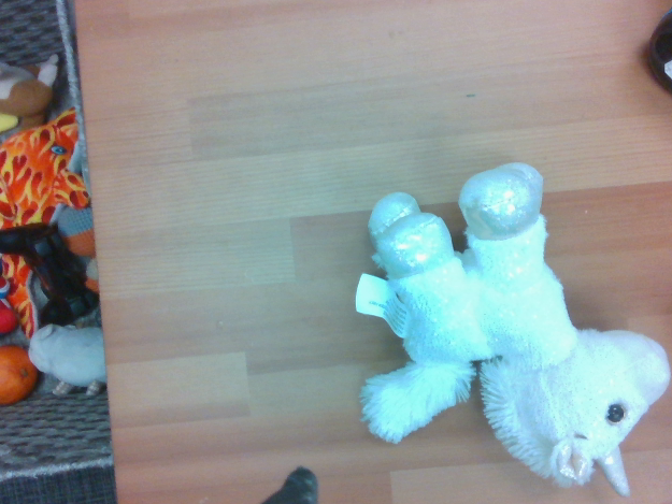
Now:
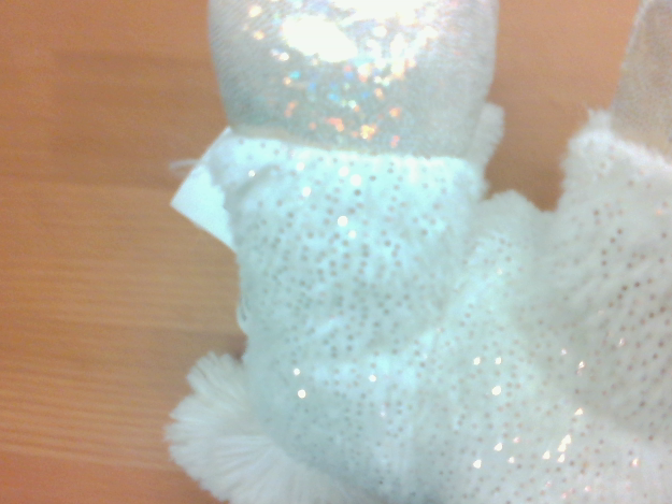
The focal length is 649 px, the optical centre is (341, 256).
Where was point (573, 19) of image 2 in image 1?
[406, 47]
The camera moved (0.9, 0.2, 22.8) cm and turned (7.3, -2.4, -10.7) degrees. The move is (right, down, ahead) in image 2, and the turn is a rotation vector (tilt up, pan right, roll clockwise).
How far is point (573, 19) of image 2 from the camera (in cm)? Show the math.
Match in image 1: (406, 47)
Lens distortion: small
With the camera's turn undone = (406, 47) rotated by (-7.3, 2.4, 10.7) degrees = (460, 151)
Shift in y = 151 - 19 = 132 px
Pixels from centre = 151 - 256 = -105 px
Depth = (focal length × move down - pixels from centre × move ahead) / shift = (649 × 0.2 - (-105) × 22.8) / 132 = (129.8 - (-2394)) / 132 = 2523.8 / 132 = 19.1 cm
